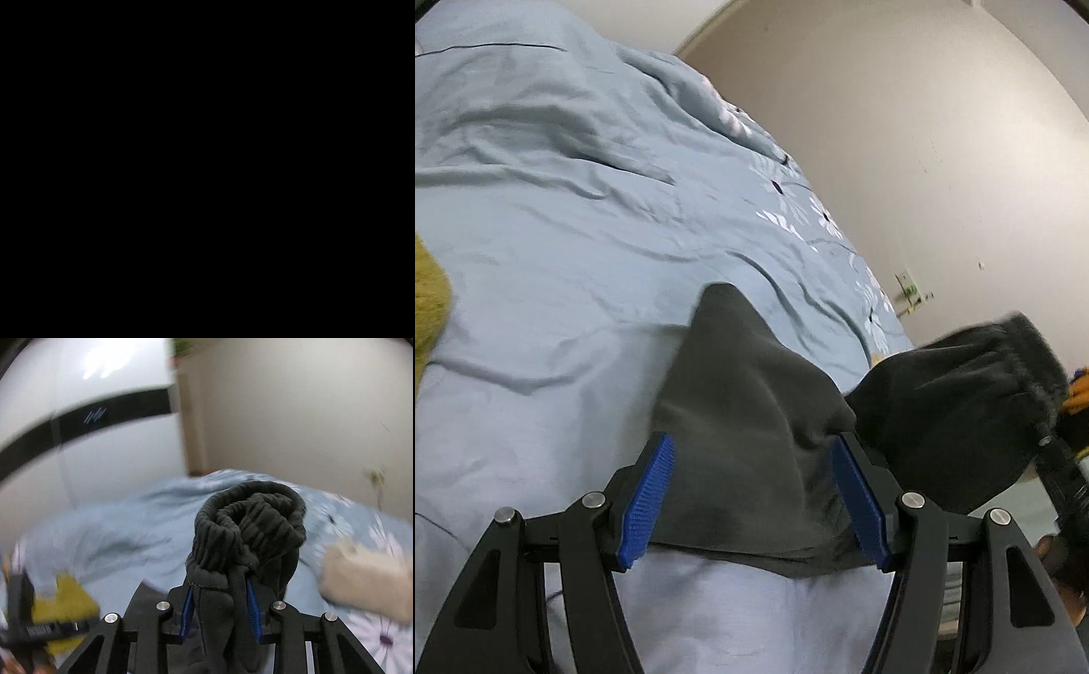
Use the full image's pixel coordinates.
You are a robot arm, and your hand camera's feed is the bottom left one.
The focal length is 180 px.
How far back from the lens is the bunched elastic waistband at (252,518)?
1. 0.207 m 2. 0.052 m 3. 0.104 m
3. 0.104 m

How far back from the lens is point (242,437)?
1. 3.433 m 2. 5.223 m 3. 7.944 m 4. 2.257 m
4. 2.257 m

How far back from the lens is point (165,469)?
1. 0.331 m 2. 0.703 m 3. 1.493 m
3. 1.493 m

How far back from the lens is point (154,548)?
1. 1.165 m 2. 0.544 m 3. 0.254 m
2. 0.544 m

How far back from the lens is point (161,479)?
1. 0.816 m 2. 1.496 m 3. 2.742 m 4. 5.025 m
2. 1.496 m

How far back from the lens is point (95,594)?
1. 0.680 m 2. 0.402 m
2. 0.402 m

